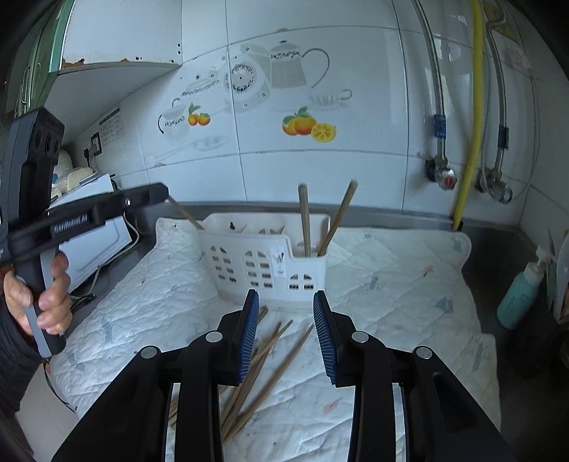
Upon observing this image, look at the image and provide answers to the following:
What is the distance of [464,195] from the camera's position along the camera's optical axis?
0.30 m

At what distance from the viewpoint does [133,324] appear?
0.32 metres

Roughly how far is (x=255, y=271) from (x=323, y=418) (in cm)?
22.3

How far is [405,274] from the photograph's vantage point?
1.243 feet

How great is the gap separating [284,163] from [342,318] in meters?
0.37

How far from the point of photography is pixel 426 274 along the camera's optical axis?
0.37 meters

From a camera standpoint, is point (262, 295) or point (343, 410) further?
point (262, 295)

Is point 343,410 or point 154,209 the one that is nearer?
point 343,410

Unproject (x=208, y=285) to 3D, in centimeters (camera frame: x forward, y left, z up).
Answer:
(41.3, 15.1, -8.6)

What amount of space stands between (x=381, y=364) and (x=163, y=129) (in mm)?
605

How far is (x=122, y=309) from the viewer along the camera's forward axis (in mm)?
351

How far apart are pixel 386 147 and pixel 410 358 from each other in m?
0.37

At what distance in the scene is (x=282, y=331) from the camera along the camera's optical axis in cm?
31.0

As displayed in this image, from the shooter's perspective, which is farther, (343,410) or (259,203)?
(259,203)

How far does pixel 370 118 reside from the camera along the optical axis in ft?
1.03

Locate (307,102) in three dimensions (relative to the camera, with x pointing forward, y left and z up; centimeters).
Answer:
(33.3, -4.2, 24.9)

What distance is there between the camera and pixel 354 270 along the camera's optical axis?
412 millimetres

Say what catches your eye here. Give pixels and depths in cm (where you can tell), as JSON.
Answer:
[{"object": "white slotted utensil holder", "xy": [263, 263], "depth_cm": 30.5}, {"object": "white appliance", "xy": [93, 234]}, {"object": "quilted mat", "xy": [391, 284], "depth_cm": 36.6}, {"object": "yellow gas hose", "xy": [476, 134]}, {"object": "teal soap bottle", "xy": [519, 291]}]
